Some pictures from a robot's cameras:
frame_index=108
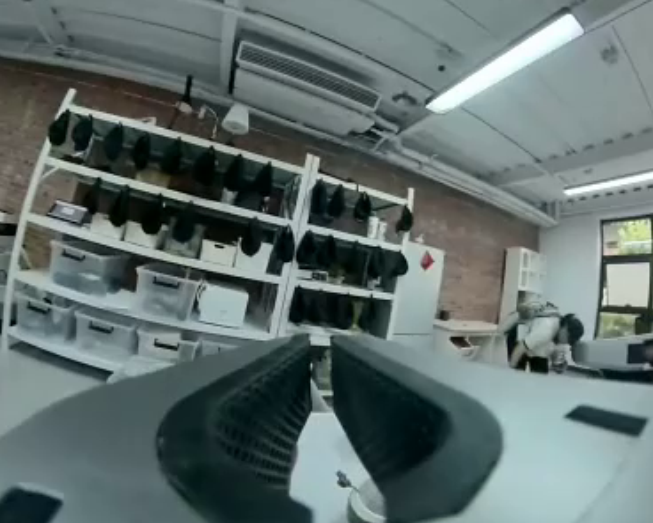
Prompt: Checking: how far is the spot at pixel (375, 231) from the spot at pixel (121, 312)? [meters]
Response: 2.22 m

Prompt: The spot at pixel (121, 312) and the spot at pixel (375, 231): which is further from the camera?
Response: The spot at pixel (375, 231)

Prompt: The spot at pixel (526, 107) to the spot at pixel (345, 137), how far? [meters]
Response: 2.08 m

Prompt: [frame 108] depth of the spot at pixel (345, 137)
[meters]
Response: 2.94 m

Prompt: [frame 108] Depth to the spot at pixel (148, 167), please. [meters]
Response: 1.73 m

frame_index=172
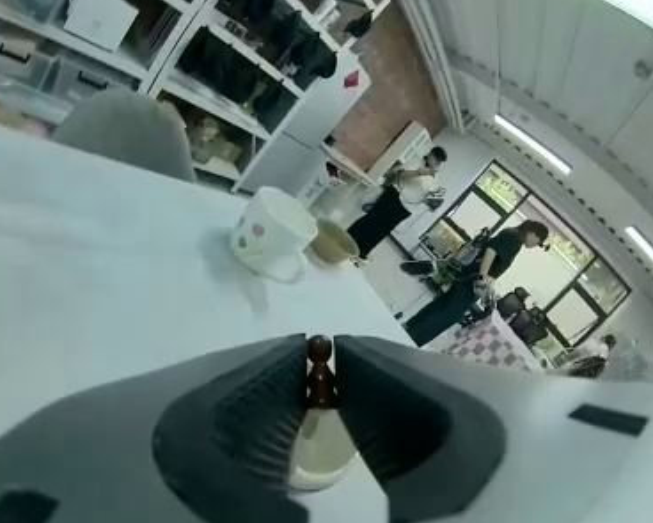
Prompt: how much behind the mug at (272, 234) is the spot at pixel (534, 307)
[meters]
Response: 3.08 m

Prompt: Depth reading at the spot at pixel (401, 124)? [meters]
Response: 4.36 m

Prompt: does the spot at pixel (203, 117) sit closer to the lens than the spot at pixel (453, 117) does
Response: Yep

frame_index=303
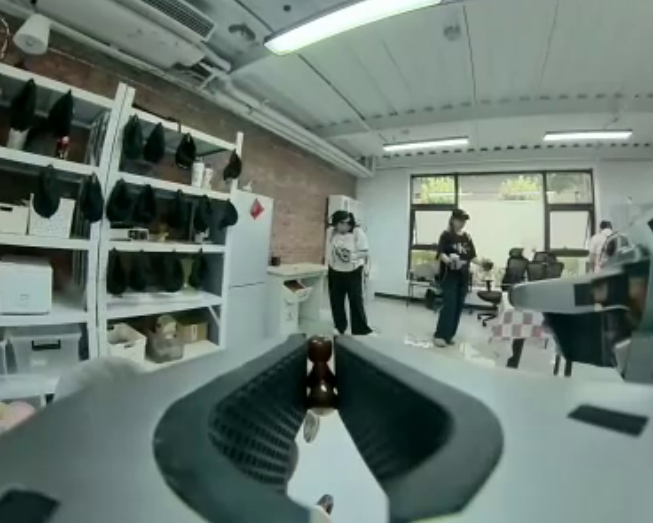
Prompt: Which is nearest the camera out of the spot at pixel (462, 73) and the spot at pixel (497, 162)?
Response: The spot at pixel (462, 73)

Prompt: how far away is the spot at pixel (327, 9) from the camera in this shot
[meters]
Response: 1.26 m

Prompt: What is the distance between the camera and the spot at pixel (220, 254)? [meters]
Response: 2.35 m

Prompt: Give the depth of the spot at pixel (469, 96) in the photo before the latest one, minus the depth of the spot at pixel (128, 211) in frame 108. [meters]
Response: 2.32 m

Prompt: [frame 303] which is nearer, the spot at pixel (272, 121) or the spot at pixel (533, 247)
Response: The spot at pixel (272, 121)

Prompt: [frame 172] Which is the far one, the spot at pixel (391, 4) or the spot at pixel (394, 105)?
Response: The spot at pixel (394, 105)

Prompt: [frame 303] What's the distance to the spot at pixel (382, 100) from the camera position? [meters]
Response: 3.16 m

